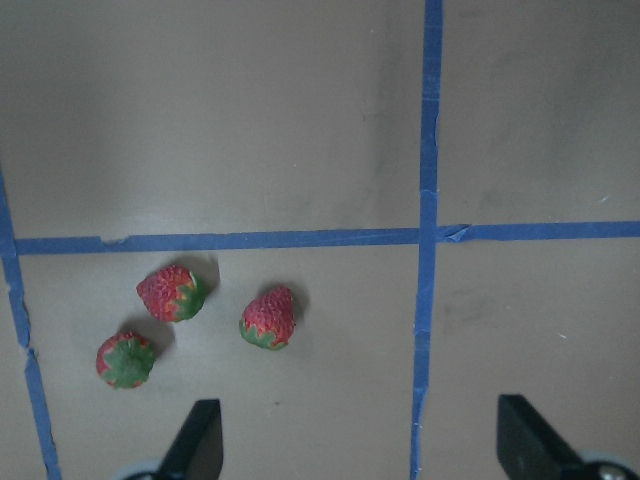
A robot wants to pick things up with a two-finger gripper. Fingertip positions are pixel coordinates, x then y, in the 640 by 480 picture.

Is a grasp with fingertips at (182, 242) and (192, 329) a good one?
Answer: Yes

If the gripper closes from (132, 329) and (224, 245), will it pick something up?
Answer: No

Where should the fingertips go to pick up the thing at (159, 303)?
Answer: [[169, 245], [175, 327]]

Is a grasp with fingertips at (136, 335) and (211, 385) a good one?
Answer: No

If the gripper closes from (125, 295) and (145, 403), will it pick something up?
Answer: Yes

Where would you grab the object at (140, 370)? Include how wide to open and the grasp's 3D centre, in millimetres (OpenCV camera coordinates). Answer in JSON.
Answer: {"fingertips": [[94, 324], [172, 374]], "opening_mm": 55, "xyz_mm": [-112, 65, 277]}

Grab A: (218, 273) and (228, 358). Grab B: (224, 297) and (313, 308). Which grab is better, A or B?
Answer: B

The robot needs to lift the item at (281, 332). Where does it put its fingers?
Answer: [[223, 304], [312, 321]]

